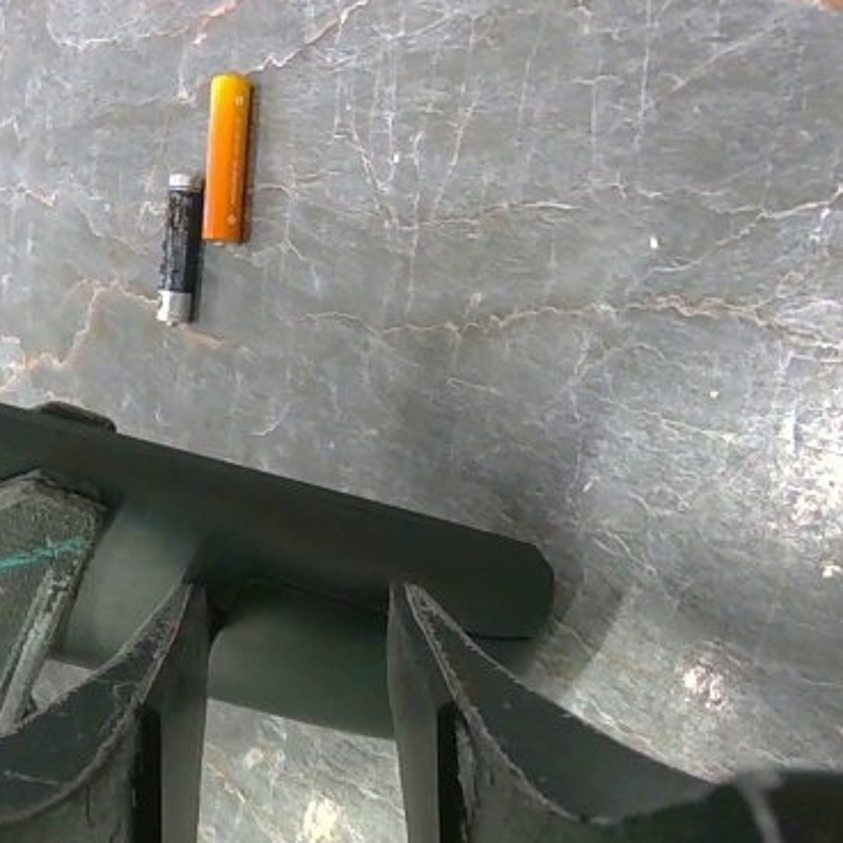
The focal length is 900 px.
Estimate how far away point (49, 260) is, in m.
0.338
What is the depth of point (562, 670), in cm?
17.6
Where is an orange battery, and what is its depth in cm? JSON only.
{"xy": [232, 88], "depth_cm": 23.5}
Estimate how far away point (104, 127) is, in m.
0.302
